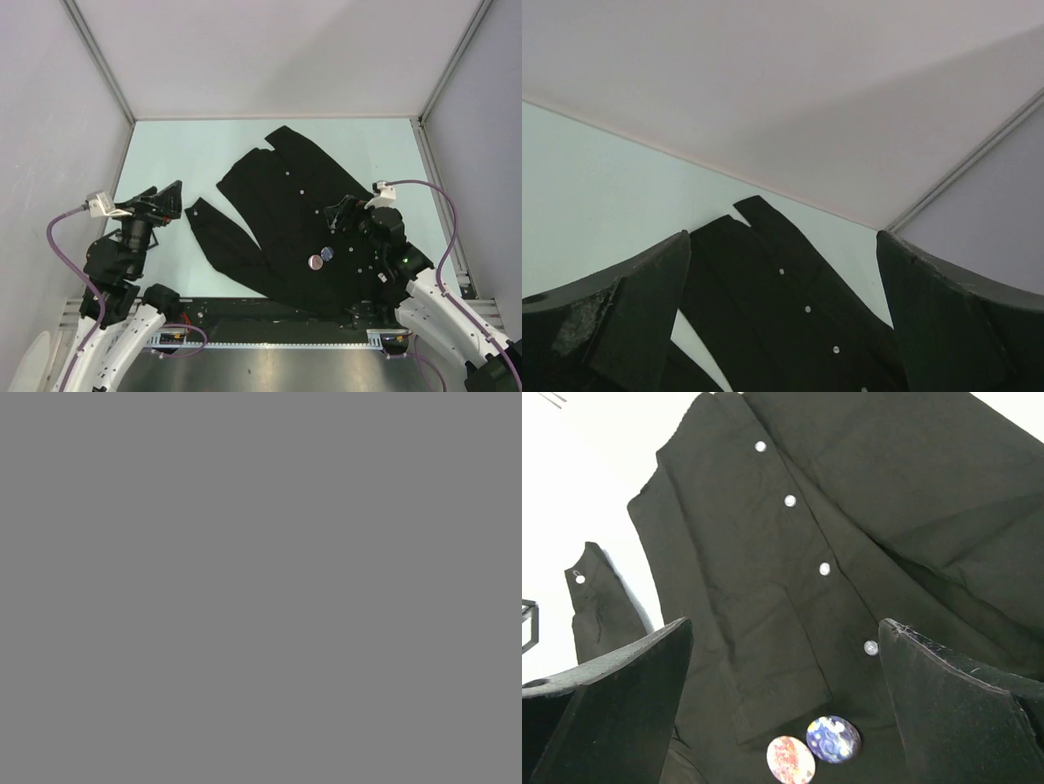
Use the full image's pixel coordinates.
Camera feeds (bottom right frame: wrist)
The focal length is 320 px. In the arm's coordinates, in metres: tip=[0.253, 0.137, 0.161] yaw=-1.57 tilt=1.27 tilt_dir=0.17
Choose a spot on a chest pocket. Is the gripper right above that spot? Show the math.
Chest pocket: pixel (774, 662)
Going straight down, the gripper lands at: (865, 658)
Offset right in the image: about -0.087 m
Offset up in the image: about 0.003 m
Image right, in the arm's axes = (cos(yaw), sin(yaw)) = (cos(-1.57), sin(-1.57)) = (0.001, -1.000)
Image up, in the arm's axes = (-sin(yaw), cos(yaw)) = (1.000, 0.001)
Move = offset right * image right + offset up * image up = -0.087 * (0.001, -1.000) + 0.003 * (1.000, 0.001) = (0.003, 0.087) m
Goal = tip + move = (0.253, 0.137) + (0.003, 0.087) = (0.256, 0.224) m
Distance to move = sqrt(0.003^2 + 0.087^2) = 0.087 m
Lined up (within 0.02 m)? 0.087 >= 0.02, so no
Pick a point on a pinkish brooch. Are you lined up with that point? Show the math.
Pinkish brooch: pixel (791, 759)
Going straight down, the gripper lands at: (865, 658)
Offset right in the image: about -0.068 m
Offset up in the image: about -0.078 m
Image right, in the arm's axes = (cos(yaw), sin(yaw)) = (cos(-1.57), sin(-1.57)) = (0.001, -1.000)
Image up, in the arm's axes = (-sin(yaw), cos(yaw)) = (1.000, 0.001)
Move = offset right * image right + offset up * image up = -0.068 * (0.001, -1.000) + (-0.078) * (1.000, 0.001) = (-0.078, 0.068) m
Goal = tip + move = (0.253, 0.137) + (-0.078, 0.068) = (0.175, 0.205) m
Distance to move = sqrt((-0.078)^2 + 0.068^2) = 0.103 m
Lined up (within 0.02 m)? 0.103 >= 0.02, so no
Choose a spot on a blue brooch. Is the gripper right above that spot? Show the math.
Blue brooch: pixel (833, 737)
Going straight down, the gripper lands at: (865, 658)
Offset right in the image: about -0.029 m
Offset up in the image: about -0.060 m
Image right, in the arm's axes = (cos(yaw), sin(yaw)) = (cos(-1.57), sin(-1.57)) = (0.001, -1.000)
Image up, in the arm's axes = (-sin(yaw), cos(yaw)) = (1.000, 0.001)
Move = offset right * image right + offset up * image up = -0.029 * (0.001, -1.000) + (-0.060) * (1.000, 0.001) = (-0.060, 0.029) m
Goal = tip + move = (0.253, 0.137) + (-0.060, 0.029) = (0.193, 0.166) m
Distance to move = sqrt((-0.060)^2 + 0.029^2) = 0.067 m
Lined up (within 0.02 m)? 0.067 >= 0.02, so no
